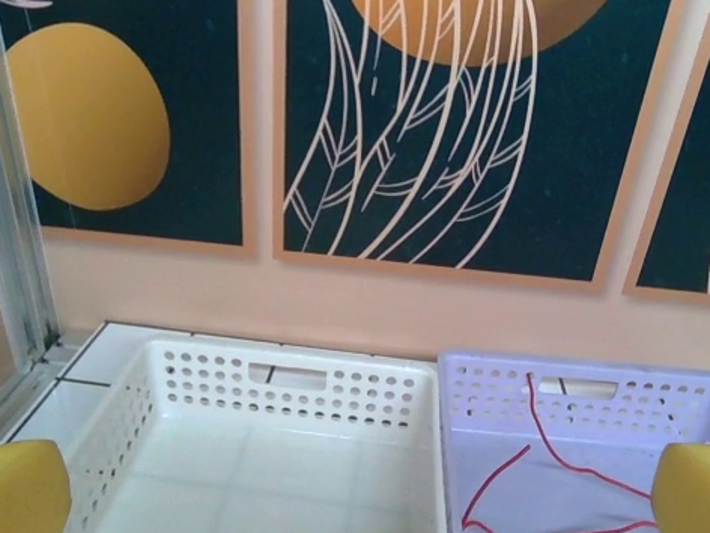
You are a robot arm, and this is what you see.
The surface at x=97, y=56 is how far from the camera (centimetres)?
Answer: Roughly 53 centimetres.
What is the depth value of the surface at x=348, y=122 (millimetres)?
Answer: The camera is 533 millimetres from the surface at x=348, y=122.
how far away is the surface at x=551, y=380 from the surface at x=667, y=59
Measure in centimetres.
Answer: Looks like 28 centimetres.
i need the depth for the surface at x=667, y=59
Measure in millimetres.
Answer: It's 483 millimetres away.
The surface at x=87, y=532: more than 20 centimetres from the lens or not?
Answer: yes
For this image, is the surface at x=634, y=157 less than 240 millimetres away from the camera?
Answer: no
